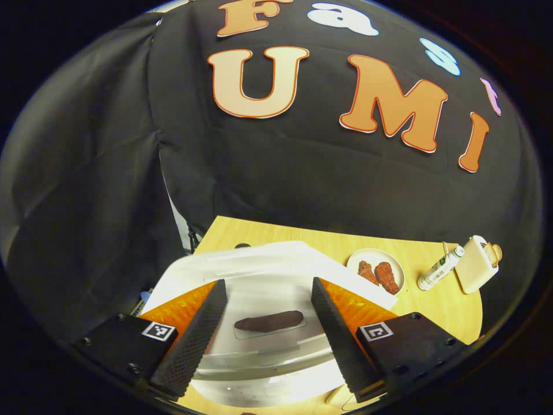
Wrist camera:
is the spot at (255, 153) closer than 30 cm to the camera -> no
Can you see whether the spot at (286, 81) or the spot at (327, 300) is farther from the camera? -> Between the spot at (286, 81) and the spot at (327, 300), the object deeper in the scene is the spot at (286, 81).
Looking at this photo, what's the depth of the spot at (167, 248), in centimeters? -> The z-distance from the camera to the spot at (167, 248) is 80.9 cm.
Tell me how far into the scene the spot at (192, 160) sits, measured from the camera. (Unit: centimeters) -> The range from the camera to the spot at (192, 160) is 64.5 cm.
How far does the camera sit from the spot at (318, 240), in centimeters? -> As far as I can tell, the spot at (318, 240) is 58.2 cm from the camera.
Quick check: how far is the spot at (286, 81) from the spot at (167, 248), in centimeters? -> distance from the spot at (286, 81) to the spot at (167, 248) is roughly 96.0 cm
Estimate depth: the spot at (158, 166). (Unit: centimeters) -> The image puts the spot at (158, 166) at a depth of 64.4 cm.
